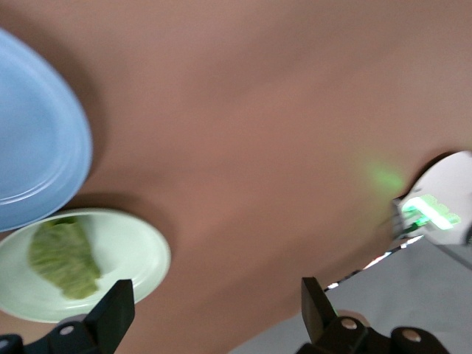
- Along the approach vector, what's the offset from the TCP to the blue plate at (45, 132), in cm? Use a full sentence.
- In the pointing direction, the distance still to close between the jaws and the blue plate at (45, 132) is 10.3 cm.
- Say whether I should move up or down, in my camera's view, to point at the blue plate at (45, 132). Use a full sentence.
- To point straight at the blue plate at (45, 132), the robot's hand shifts in its camera picture up.
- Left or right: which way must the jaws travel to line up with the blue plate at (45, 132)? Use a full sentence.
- Aligning the TCP with the blue plate at (45, 132) requires a shift to the left.
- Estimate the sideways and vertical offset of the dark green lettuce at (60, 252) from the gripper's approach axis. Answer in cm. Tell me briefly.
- Move 19.1 cm to the left and 4.4 cm down.
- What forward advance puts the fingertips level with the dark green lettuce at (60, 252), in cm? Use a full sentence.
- Depth-wise, along the approach, the dark green lettuce at (60, 252) lies in front of the fingers by 15.8 cm.
